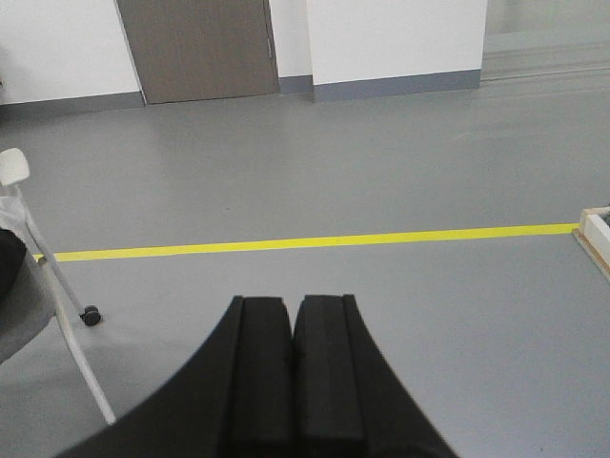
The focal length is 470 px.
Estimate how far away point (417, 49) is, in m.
2.672
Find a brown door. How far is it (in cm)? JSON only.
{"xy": [200, 48], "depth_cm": 302.0}
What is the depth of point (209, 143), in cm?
254.0
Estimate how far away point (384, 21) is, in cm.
261.2
